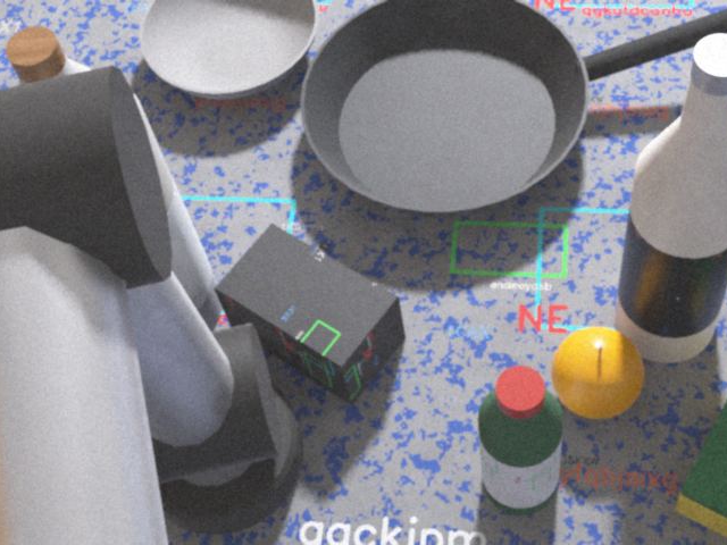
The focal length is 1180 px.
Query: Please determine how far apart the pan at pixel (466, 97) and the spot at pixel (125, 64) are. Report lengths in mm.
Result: 318
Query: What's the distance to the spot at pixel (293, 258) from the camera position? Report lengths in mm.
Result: 883
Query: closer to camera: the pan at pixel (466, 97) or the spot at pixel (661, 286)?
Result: spot at pixel (661, 286)
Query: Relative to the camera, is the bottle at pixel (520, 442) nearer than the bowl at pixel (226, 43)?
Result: yes
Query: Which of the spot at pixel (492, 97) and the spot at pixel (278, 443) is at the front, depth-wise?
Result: spot at pixel (278, 443)
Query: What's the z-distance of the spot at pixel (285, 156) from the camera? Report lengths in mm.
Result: 1016
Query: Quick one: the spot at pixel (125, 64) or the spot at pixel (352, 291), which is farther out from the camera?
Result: spot at pixel (125, 64)
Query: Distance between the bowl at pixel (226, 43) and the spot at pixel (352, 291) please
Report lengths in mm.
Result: 337
